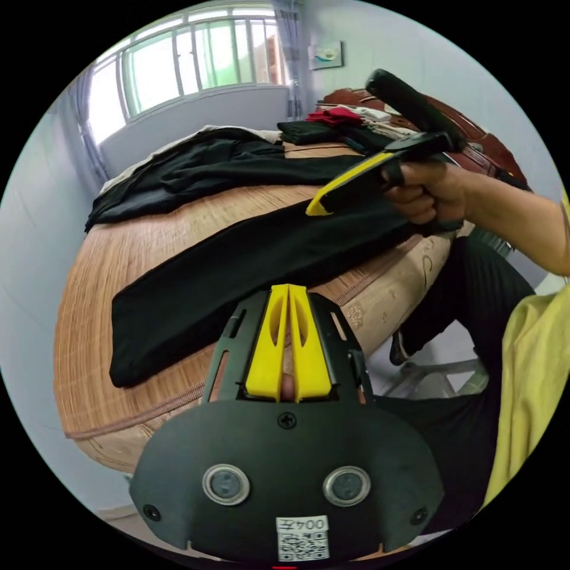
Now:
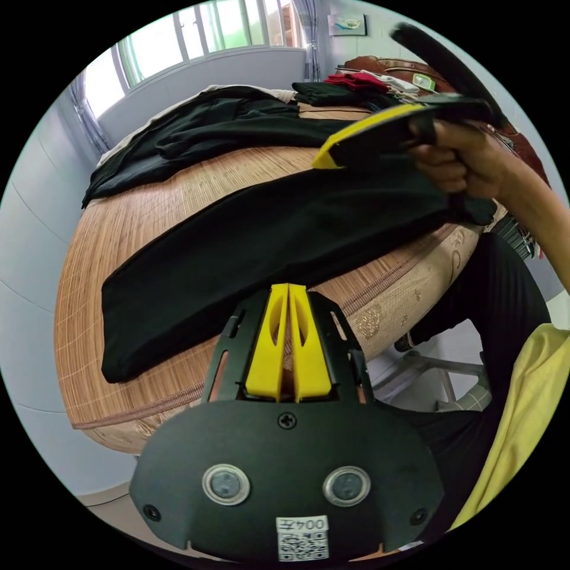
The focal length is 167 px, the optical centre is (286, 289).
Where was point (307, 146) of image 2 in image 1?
[293, 184]
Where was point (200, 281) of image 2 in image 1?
[210, 292]
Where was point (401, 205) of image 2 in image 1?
[371, 224]
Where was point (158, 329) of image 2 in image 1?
[170, 333]
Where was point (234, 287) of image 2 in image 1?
[240, 295]
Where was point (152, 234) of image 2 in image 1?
[161, 258]
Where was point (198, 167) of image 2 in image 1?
[200, 202]
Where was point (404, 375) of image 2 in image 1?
[402, 385]
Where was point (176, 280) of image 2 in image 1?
[188, 292]
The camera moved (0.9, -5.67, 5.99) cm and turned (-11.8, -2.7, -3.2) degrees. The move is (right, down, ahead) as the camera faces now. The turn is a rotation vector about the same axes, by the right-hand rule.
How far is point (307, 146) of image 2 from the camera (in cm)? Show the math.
Match in image 1: (293, 184)
Lens distortion: too large to triangulate
Depth ≈ 44.9 cm
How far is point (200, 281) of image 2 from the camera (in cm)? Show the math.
Match in image 1: (210, 292)
Lens distortion: too large to triangulate
Depth ≈ 26.8 cm
